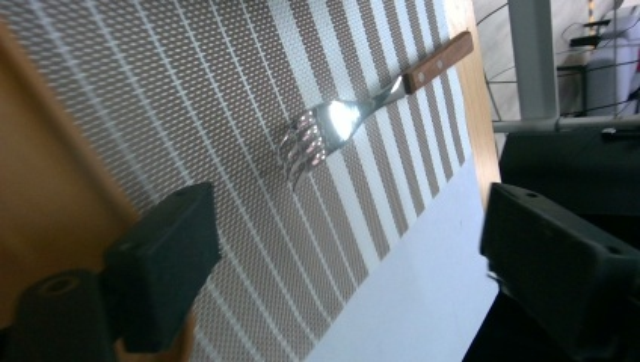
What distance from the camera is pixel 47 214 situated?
0.086 m

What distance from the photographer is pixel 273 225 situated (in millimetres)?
140

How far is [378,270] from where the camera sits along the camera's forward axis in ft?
0.643

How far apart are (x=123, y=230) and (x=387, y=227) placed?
14.1cm

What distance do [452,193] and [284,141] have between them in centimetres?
16.0

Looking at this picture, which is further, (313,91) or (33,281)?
(313,91)

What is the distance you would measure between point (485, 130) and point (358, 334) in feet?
0.654

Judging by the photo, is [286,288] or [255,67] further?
[286,288]

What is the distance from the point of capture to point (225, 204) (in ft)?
0.407

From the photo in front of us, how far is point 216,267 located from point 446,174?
0.176m

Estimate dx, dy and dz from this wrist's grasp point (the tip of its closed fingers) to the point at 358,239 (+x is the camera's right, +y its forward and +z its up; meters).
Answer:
(0.013, 0.067, -0.025)

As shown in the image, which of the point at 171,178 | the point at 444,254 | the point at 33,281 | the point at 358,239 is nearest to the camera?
the point at 33,281

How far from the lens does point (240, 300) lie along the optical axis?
0.439 ft

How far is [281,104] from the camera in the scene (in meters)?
0.135

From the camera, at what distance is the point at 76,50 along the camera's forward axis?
0.289ft

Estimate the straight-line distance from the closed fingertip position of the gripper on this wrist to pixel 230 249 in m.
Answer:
0.051

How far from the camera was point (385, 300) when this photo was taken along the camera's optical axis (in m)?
0.205

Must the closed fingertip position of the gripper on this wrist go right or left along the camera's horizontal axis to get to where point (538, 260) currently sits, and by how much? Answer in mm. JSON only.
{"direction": "right", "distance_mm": 41}

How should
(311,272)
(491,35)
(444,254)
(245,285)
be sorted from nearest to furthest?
(245,285) → (311,272) → (444,254) → (491,35)

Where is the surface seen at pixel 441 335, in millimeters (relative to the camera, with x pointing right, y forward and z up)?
(99, 265, -126)

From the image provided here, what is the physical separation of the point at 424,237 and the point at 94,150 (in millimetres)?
198

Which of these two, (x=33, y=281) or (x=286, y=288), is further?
(x=286, y=288)

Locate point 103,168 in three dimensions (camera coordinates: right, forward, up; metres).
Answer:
(-0.058, 0.087, 0.003)

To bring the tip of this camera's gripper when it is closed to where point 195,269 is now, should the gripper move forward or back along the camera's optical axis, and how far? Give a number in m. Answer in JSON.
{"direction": "back", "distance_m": 0.032}

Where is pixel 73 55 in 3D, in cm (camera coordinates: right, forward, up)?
(-6.6, 8.8, 3.4)

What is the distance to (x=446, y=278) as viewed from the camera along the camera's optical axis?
0.847 feet
